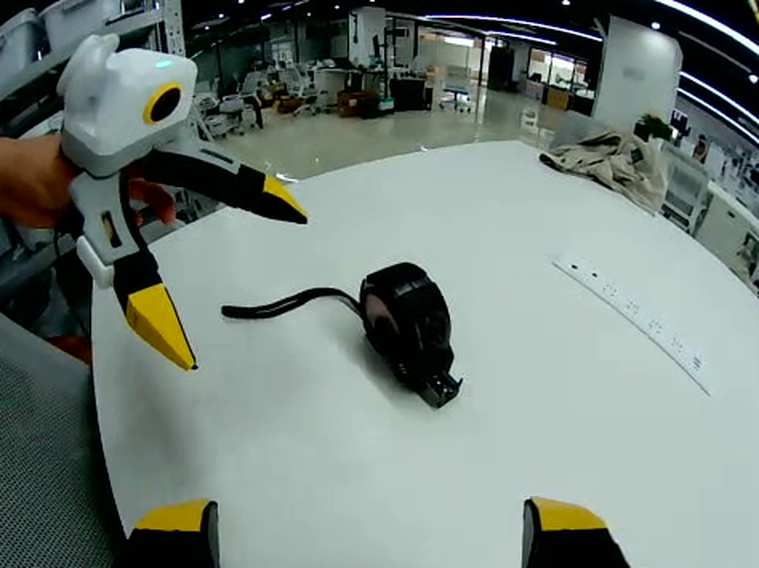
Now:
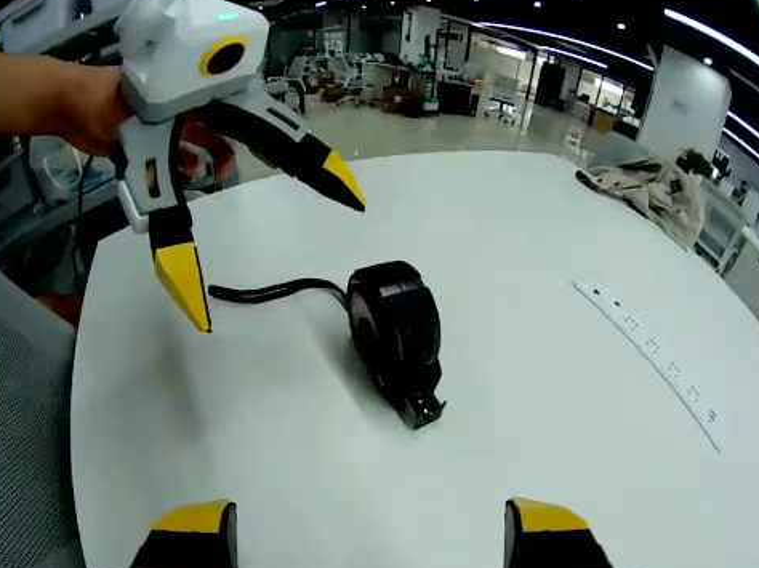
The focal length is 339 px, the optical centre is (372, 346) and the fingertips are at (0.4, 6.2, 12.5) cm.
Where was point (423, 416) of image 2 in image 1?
[444, 395]
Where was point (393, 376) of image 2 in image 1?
[412, 364]
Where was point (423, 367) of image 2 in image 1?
[439, 351]
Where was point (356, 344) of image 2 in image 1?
[372, 341]
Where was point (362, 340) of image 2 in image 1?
[380, 336]
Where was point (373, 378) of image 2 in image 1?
[394, 368]
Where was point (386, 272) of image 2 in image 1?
[397, 274]
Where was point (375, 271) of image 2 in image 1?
[386, 273]
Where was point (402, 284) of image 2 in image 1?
[413, 282]
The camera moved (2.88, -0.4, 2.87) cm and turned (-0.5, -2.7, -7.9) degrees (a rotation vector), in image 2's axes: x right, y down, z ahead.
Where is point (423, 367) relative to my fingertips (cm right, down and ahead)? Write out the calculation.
Same point in image 1: (439, 351)
Lens distortion: small
Without the rotation = (439, 351) rotated by (0.5, 2.7, 7.9) degrees = (455, 358)
Disparity in x = 455 − 423 = 32 px
Pixels from centre = 455 − 372 = 83 px
Depth = (focal length × move right − pixels from centre × move ahead) ÷ disparity = (339 × 2.88 − 83 × 2.87) ÷ 32 = (976.32 − 238.21) ÷ 32 = 738.11 ÷ 32 = 23.1 cm
Right of the camera = (x − centre x) × depth ÷ focal length = (423 − 372) × 23.1 ÷ 339 = 3.5 cm
Down from the camera = (y − centre y) × depth ÷ focal length = (367 − 346) × 23.1 ÷ 339 = 1.4 cm
Offset = (right, down, depth) − fingertips = (3.5, 1.4, 23.1) − (0.4, 6.2, 12.5) = (3.1, -4.8, 10.6) cm
Would the fingertips close on that exact spot? no
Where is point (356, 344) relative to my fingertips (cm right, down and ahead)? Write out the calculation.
Same point in image 1: (372, 341)
Lens distortion: small
Without the rotation = (372, 341) rotated by (0.5, 2.7, 7.9) degrees = (389, 339)
Disparity in x = 389 − 356 = 33 px
Pixels from centre = 389 − 372 = 17 px
Depth = (focal length × move right − pixels from centre × move ahead) ÷ disparity = (339 × 2.88 − 17 × 2.87) ÷ 33 = (976.32 − 48.79) ÷ 33 = 927.53 ÷ 33 = 28.1 cm
Right of the camera = (x − centre x) × depth ÷ focal length = (356 − 372) × 28.1 ÷ 339 = -1.3 cm
Down from the camera = (y − centre y) × depth ÷ focal length = (344 − 346) × 28.1 ÷ 339 = -0.2 cm
Offset = (right, down, depth) − fingertips = (-1.3, -0.2, 28.1) − (0.4, 6.2, 12.5) = (-1.7, -6.4, 15.6) cm
Would the fingertips close on that exact spot? no
